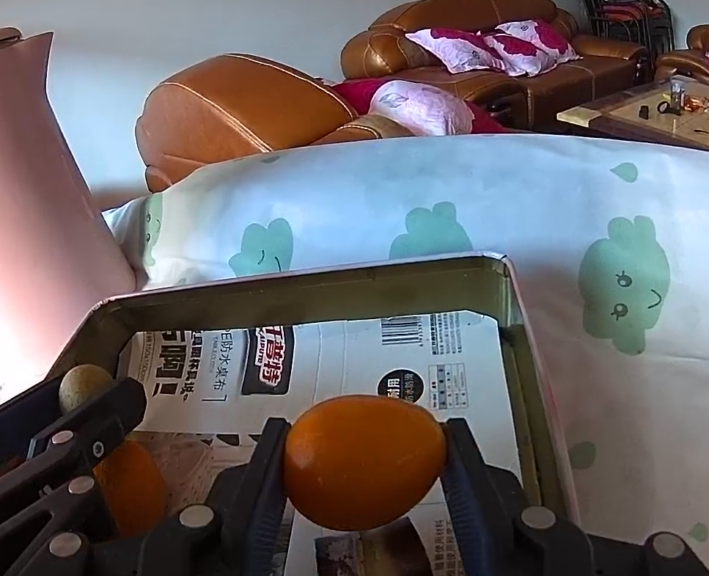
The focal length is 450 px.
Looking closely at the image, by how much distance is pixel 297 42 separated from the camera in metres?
2.176

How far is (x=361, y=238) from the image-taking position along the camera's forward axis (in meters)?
0.225

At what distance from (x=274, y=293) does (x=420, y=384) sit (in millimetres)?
74

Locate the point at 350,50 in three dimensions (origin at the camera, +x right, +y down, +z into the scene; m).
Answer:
(-0.024, -1.319, 2.263)

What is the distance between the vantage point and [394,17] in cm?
223.9

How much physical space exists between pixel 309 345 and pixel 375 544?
11.5 cm

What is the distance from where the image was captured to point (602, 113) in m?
1.345

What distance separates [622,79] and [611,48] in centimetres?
40.8

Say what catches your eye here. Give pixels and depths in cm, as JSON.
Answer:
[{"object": "orange", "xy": [364, 462], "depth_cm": 9.4}, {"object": "paper-lined tin tray", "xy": [298, 290], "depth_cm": 19.5}]

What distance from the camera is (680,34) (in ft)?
8.627

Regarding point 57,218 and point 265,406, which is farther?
point 57,218

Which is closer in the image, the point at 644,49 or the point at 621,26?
the point at 644,49

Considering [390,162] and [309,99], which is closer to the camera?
[390,162]

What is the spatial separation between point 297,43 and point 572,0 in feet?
8.918

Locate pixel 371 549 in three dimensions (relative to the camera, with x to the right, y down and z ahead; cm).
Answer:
(0.4, 6.6, 10.1)

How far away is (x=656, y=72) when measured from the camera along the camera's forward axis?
95.12 inches

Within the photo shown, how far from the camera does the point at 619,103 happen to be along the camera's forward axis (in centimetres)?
140.6

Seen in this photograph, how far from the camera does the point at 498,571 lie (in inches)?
2.39
